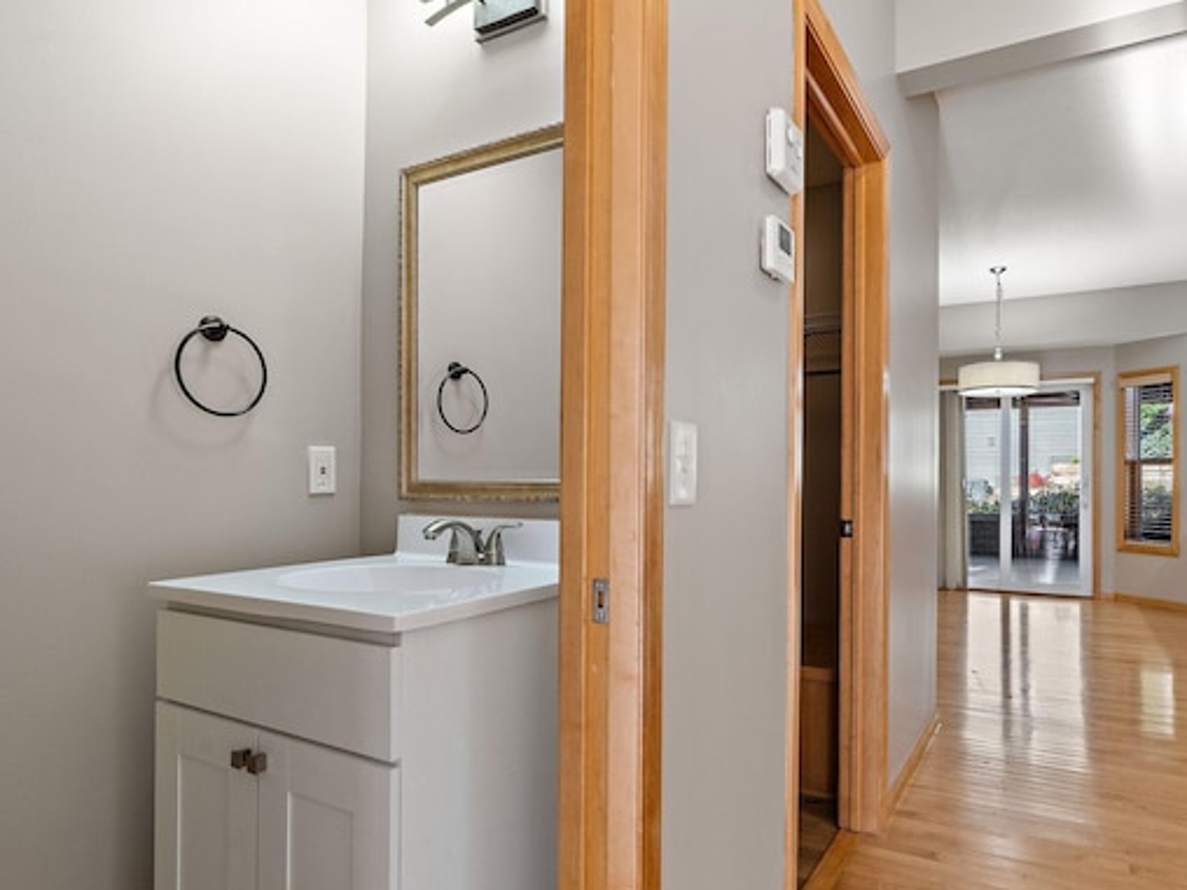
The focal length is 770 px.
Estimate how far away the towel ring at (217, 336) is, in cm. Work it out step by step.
Edge pixels: (220, 317), (220, 418)
Physical size ≈ 22.3 cm
Size in pixels = 418 − 317 = 101 px
Depth = focal length × physical size / size in pixels = 770 × 22.3 / 101 = 170.0 cm
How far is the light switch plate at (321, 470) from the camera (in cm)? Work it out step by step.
Edge pixels: (321, 445), (322, 496)
Physical size ≈ 12.8 cm
Size in pixels = √((322 − 321)² + (496 − 445)²) = 51 px
Depth = focal length × physical size / size in pixels = 770 × 12.8 / 51 = 193.3 cm
